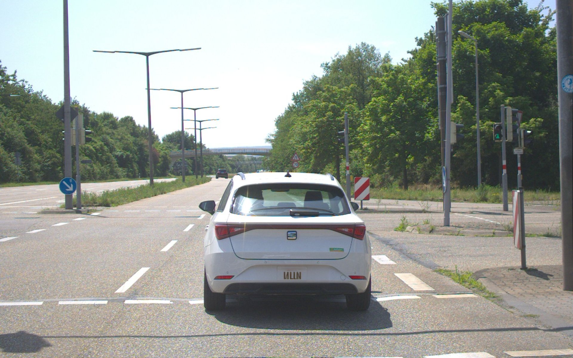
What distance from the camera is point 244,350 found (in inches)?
333

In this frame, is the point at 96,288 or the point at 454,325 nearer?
the point at 454,325

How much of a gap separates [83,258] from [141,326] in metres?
7.34

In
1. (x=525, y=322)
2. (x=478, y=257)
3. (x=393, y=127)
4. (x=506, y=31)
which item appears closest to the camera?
(x=525, y=322)

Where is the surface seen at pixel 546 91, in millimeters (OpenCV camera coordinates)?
(16140, -5158, 62970)

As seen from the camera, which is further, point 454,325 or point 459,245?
point 459,245

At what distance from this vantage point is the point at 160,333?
9.36m

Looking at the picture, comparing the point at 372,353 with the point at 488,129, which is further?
the point at 488,129

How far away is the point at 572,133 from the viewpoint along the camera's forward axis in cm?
5816

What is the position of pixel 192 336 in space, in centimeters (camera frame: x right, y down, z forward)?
(-83, 144, 919)

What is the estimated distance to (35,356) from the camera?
8224mm

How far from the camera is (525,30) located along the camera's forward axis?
5735cm

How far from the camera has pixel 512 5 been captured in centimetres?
5777

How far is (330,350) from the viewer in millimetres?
8489

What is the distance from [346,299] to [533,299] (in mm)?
2693

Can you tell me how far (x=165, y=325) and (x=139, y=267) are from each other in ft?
18.0

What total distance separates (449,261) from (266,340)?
7757 mm

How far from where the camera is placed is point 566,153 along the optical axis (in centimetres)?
5593

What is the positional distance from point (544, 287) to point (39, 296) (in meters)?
6.00

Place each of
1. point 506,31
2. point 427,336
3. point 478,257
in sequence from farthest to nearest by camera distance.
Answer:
1. point 506,31
2. point 478,257
3. point 427,336

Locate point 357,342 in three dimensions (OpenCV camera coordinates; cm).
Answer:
(63, 144, 891)

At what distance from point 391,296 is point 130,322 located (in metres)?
3.32

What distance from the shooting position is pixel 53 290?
12600 millimetres
